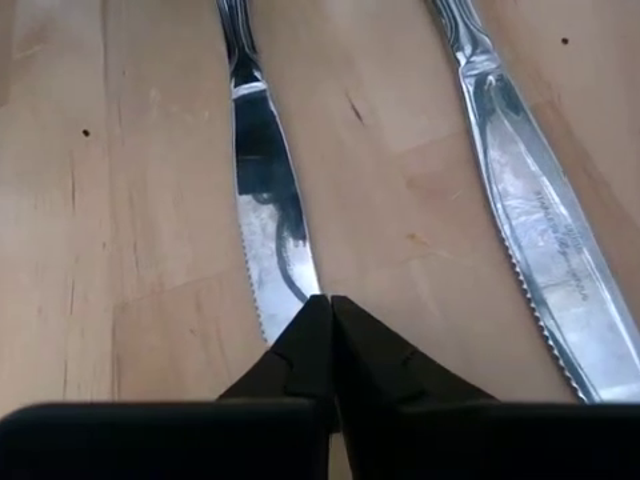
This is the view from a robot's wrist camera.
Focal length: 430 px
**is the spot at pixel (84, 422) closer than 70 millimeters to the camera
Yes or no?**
yes

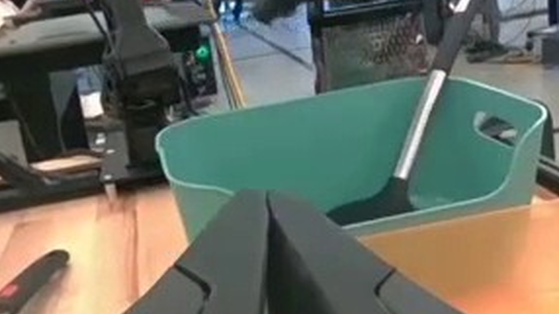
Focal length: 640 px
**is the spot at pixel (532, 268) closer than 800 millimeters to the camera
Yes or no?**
yes

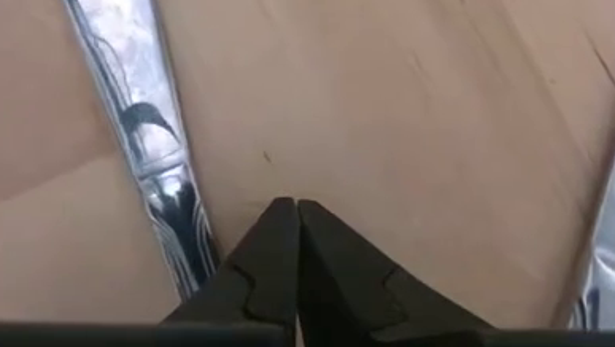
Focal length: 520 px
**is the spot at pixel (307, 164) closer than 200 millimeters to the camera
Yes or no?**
yes

